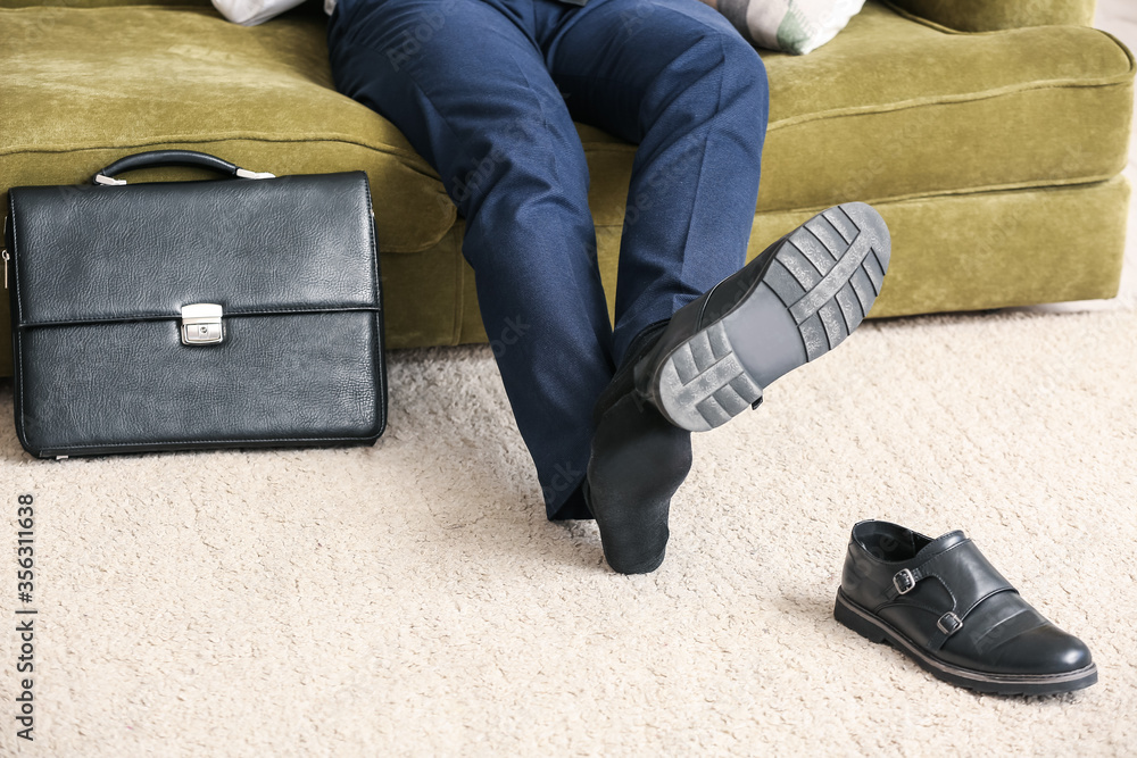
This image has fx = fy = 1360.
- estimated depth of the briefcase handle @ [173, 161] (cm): 156.4
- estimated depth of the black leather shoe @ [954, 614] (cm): 118.8
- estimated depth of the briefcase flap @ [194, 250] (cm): 151.7
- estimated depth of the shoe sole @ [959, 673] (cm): 118.6
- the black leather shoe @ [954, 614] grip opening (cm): 11.1
